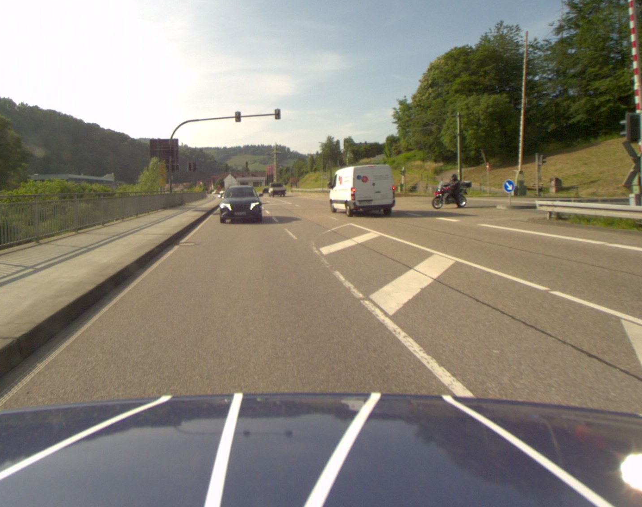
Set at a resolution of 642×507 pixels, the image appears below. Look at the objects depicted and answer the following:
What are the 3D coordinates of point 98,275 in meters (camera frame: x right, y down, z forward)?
(-3.90, 0.43, 6.61)

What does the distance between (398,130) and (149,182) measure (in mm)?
50568

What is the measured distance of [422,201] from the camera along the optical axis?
29.5 meters

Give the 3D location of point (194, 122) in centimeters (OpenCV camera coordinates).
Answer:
(-944, -961, 2795)

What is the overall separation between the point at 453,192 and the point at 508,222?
806 centimetres

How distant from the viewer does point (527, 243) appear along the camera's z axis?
35.3 feet

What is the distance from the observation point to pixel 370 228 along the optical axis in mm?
14321

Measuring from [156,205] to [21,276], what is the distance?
16.9 meters

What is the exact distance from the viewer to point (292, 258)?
29.2 feet

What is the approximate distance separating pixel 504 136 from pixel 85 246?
49396mm

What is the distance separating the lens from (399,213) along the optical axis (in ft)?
59.5

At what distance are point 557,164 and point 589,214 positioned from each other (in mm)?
34829

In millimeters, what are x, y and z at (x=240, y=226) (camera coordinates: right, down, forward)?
(-3452, -1078, 16558)

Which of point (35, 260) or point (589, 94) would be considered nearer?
point (35, 260)

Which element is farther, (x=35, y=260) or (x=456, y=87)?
(x=456, y=87)

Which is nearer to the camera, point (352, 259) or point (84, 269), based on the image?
point (84, 269)

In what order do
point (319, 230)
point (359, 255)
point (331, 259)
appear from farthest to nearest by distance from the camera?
point (319, 230) > point (359, 255) > point (331, 259)

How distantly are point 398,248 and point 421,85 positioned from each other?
60520 mm

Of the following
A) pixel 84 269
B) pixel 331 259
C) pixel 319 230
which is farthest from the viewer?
pixel 319 230

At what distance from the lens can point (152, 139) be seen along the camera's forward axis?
27.9 meters

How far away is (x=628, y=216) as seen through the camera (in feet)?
37.8

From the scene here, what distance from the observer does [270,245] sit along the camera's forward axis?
10722mm

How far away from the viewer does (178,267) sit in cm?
841
